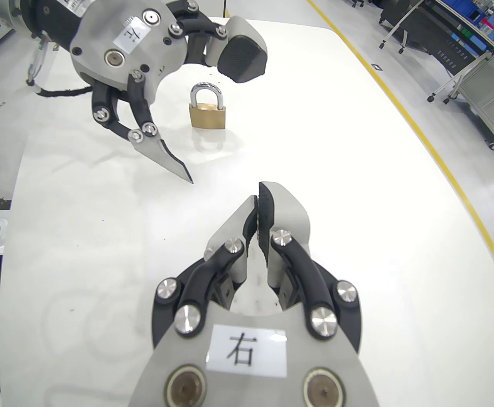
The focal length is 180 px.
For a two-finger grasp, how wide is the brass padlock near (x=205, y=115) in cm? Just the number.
4.3
